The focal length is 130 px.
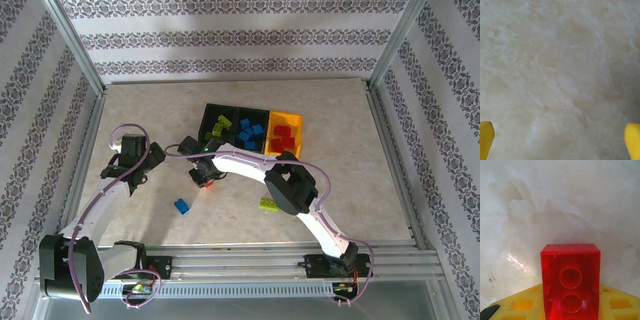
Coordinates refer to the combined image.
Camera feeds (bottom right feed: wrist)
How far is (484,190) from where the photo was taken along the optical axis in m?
0.091

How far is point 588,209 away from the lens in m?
0.085

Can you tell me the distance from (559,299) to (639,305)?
0.132ft

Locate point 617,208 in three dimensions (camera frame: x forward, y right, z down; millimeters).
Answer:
(83, 37, -20)

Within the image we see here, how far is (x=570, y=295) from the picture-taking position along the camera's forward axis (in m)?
0.073

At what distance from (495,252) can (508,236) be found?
0.017m

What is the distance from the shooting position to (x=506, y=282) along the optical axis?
103 millimetres

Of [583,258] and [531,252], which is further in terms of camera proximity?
[531,252]

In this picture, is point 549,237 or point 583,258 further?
point 549,237

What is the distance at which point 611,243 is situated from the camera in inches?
3.45

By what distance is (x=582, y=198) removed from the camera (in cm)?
8.4

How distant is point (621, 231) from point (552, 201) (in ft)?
0.166

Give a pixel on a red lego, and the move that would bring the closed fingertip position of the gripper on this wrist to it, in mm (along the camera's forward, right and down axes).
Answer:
(570, 273), offset (-23, -1, -18)

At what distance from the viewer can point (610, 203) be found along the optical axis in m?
0.083

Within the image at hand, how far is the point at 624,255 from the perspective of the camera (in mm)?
88

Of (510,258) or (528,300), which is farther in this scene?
(510,258)

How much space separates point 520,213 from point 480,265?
0.051m

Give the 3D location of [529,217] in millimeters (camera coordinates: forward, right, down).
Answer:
(91, -21, -15)
